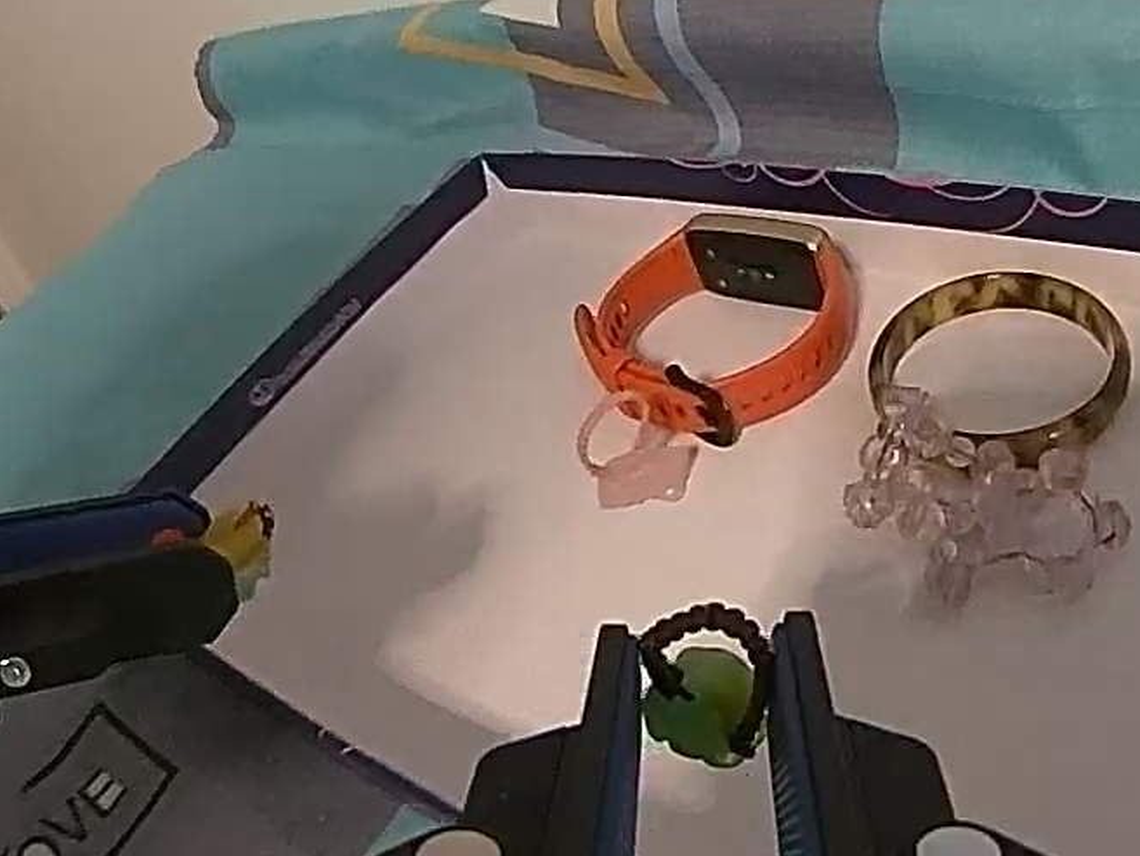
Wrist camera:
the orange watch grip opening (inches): 2.6
